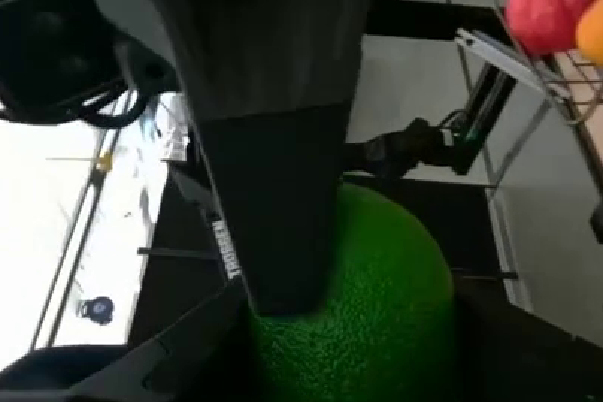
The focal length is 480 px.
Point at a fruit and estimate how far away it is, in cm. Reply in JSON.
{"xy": [352, 401], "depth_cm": 8.3}
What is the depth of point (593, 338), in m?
1.724
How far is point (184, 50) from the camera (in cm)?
7.6
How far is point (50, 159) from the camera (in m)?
3.062
